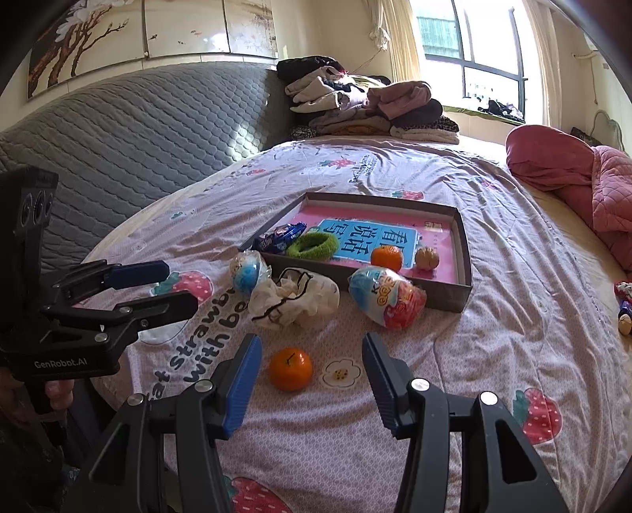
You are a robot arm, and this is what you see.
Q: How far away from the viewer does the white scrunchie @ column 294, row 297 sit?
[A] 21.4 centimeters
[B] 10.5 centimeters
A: [A] 21.4 centimeters
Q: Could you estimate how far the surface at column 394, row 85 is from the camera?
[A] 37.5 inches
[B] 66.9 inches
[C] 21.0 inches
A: [A] 37.5 inches
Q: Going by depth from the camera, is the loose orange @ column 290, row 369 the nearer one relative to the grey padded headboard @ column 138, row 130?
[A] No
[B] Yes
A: [B] Yes
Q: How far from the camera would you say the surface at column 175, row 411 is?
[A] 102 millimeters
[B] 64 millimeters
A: [B] 64 millimeters
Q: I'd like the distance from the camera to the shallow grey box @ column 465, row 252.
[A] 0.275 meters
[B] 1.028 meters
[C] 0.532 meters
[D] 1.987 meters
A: [A] 0.275 meters
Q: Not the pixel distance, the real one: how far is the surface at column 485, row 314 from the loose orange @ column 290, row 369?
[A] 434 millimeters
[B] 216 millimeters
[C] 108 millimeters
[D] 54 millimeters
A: [B] 216 millimeters
